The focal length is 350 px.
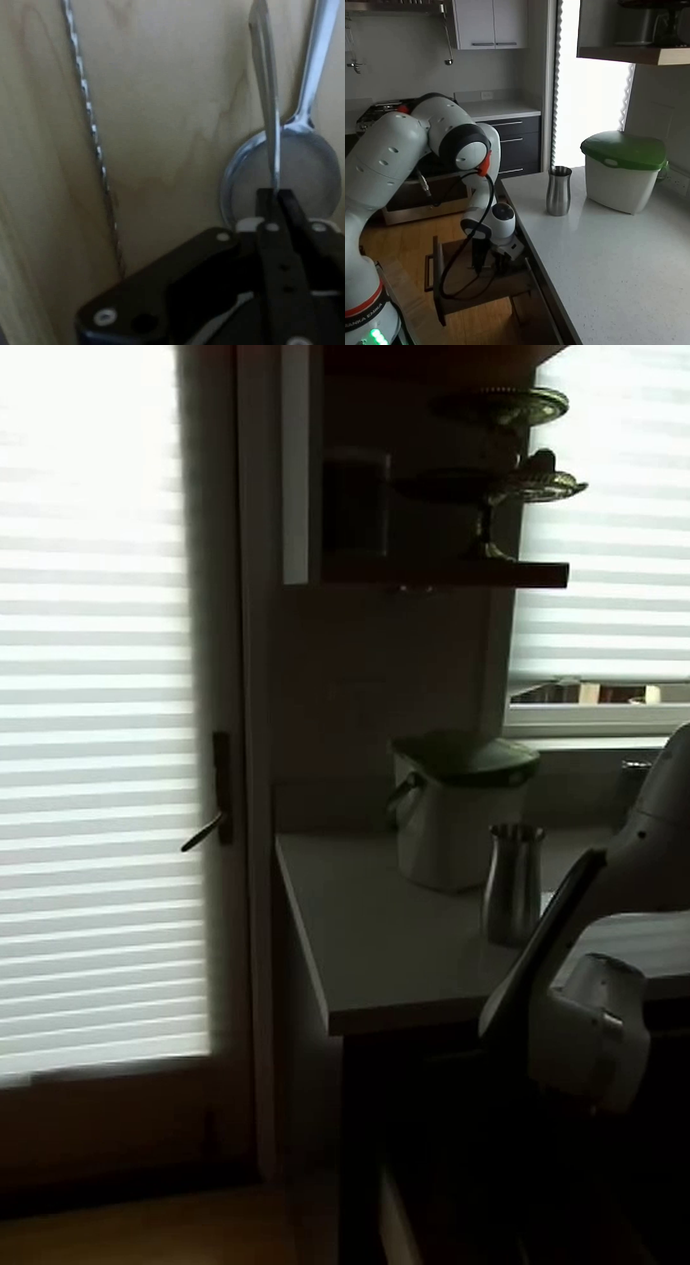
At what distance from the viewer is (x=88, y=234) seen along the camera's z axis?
0.186m

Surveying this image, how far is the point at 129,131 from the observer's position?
0.589 feet

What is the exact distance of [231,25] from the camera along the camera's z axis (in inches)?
6.85

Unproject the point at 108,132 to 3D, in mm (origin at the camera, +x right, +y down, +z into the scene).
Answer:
(-31, -20, 178)

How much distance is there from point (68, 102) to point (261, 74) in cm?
9.3

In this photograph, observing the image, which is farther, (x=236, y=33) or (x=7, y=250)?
(x=236, y=33)

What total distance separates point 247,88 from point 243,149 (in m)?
0.032

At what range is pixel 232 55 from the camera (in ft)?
0.582

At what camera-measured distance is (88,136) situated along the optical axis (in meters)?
0.174

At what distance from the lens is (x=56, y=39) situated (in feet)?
0.531

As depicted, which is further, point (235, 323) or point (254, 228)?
point (254, 228)

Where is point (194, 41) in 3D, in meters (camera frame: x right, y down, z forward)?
(0.011, -0.064, 0.173)

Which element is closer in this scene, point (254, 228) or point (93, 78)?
point (254, 228)

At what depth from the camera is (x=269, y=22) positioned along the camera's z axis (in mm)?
164

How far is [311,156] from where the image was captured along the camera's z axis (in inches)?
7.71

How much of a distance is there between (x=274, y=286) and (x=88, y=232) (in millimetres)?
121

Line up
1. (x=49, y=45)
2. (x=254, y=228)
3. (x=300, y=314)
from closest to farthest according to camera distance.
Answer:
(x=300, y=314) → (x=254, y=228) → (x=49, y=45)

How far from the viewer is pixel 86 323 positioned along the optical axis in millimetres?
84

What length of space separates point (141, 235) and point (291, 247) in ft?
0.337

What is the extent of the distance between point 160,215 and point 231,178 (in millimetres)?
44

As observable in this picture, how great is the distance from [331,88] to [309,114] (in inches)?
0.83

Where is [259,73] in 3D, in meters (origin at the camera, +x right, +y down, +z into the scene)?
(0.044, -0.050, 0.173)

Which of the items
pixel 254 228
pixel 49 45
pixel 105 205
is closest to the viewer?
pixel 254 228
